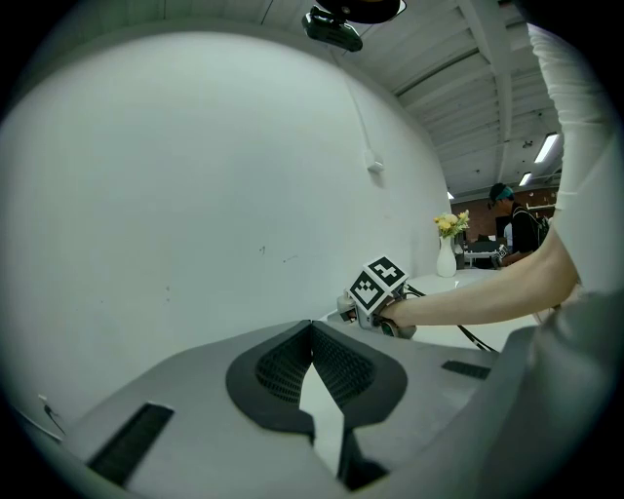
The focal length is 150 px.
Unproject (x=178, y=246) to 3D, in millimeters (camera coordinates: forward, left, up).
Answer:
(267, 298, 8)

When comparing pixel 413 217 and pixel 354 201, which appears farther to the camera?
pixel 413 217

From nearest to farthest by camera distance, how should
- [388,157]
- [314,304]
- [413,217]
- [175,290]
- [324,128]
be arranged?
[175,290] → [314,304] → [324,128] → [388,157] → [413,217]

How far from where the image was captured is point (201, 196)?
293 mm

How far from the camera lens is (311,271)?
435 mm

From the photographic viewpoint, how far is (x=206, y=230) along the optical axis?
30.0cm

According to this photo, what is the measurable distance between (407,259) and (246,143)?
2.951 ft

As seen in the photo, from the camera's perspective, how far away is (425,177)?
1.060 metres

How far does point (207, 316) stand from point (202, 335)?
0.054 m

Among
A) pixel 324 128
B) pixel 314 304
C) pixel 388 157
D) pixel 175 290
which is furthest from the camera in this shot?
pixel 388 157

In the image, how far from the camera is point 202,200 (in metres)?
0.295

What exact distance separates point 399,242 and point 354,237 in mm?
345

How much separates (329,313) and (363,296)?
9.53 inches

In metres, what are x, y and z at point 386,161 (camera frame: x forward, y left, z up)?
(0.702, -0.423, 0.497)

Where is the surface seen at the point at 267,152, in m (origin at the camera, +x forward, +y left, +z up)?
(0.376, 0.127, 0.285)

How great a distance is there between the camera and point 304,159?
438 mm

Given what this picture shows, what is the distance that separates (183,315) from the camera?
26.2 cm

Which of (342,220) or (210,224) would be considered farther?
(342,220)

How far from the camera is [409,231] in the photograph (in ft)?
2.559

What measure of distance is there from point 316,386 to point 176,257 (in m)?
0.392

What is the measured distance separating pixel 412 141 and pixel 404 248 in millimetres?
1122

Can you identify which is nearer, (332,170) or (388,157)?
(332,170)

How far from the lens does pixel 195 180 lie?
11.19 inches
